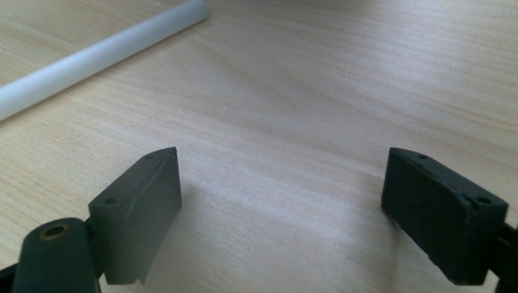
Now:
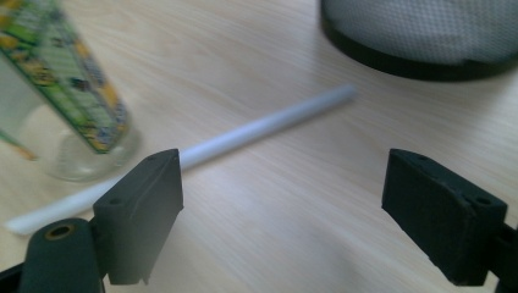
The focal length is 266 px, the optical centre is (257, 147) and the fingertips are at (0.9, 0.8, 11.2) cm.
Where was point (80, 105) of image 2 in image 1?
out of view
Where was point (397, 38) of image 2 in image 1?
out of view
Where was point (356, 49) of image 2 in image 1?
out of view
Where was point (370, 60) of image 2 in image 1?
out of view
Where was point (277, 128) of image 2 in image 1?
[108, 62]
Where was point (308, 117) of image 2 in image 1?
[149, 44]
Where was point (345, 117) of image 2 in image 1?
[196, 39]
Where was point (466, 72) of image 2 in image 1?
out of view
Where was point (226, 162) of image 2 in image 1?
[36, 118]
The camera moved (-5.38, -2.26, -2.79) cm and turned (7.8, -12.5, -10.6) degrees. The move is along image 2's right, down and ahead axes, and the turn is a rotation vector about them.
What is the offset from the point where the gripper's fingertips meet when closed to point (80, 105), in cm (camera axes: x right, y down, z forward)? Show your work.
Same point in image 1: out of view, so can't triangulate
Depth by eye ≈ 14.4 cm
Right of the camera = (x - centre x) * depth / focal length = (80 - 257) * 14.4 / 266 = -9.6 cm
Down from the camera = (y - centre y) * depth / focal length = (105 - 147) * 14.4 / 266 = -2.3 cm
Offset = (right, down, depth) - fingertips = (-9.6, -2.3, 14.4) - (0.9, 0.8, 11.2) = (-10.5, -3.1, 3.2) cm
Between the fingers? no
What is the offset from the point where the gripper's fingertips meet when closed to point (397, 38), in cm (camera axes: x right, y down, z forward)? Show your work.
Same point in image 1: out of view, so can't triangulate
Depth by eye ≈ 19.2 cm
Right of the camera = (x - centre x) * depth / focal length = (397 - 257) * 19.2 / 266 = 10.1 cm
Down from the camera = (y - centre y) * depth / focal length = (38 - 147) * 19.2 / 266 = -7.9 cm
Offset = (right, down, depth) - fingertips = (10.1, -7.9, 19.2) - (0.9, 0.8, 11.2) = (9.2, -8.7, 8.0) cm
Between the fingers? no
